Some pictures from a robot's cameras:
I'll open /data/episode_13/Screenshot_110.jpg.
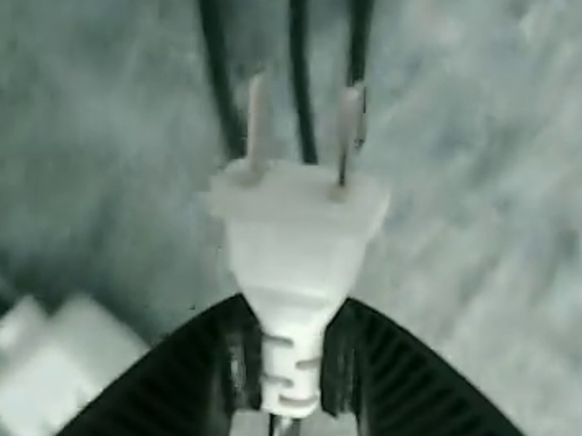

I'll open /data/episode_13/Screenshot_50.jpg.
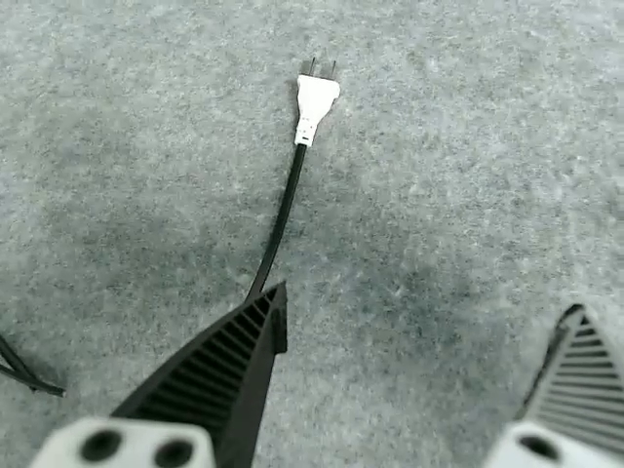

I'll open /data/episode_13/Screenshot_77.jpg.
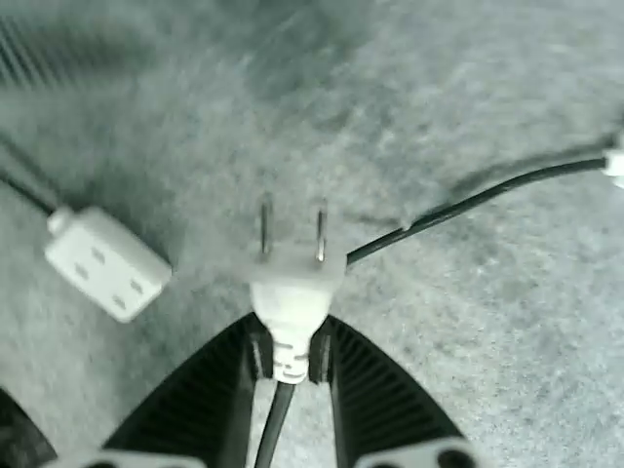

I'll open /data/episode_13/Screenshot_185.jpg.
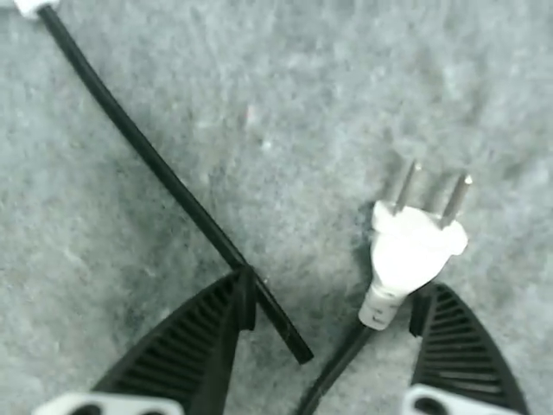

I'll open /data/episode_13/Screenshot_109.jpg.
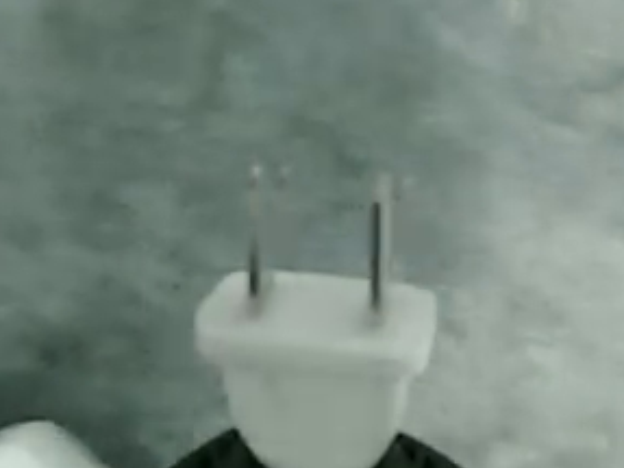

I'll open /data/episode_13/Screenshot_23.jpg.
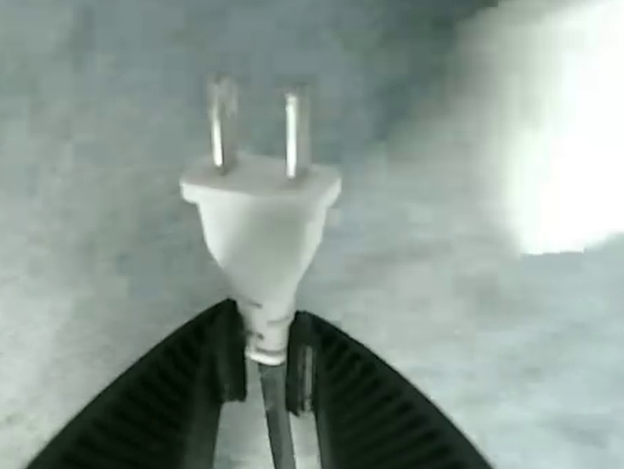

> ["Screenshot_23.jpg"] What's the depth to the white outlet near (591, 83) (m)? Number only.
0.125
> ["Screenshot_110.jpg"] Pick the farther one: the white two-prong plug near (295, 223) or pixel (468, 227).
pixel (468, 227)
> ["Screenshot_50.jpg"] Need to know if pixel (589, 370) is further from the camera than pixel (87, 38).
No.
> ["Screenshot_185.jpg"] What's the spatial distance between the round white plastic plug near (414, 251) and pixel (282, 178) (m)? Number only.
0.041
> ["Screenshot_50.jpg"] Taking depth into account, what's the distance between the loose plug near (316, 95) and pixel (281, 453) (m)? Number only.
0.187
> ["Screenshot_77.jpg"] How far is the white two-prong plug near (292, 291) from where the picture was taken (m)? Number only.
0.105
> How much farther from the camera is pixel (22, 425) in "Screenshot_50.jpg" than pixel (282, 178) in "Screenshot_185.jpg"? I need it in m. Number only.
0.113
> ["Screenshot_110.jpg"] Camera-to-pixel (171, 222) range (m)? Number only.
0.172
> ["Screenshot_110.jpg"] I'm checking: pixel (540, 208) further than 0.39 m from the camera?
No.
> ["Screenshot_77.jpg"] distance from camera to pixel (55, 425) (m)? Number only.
0.256
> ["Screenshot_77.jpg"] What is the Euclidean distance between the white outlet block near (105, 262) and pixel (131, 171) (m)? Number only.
0.043
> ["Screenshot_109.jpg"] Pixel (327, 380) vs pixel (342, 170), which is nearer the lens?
pixel (327, 380)
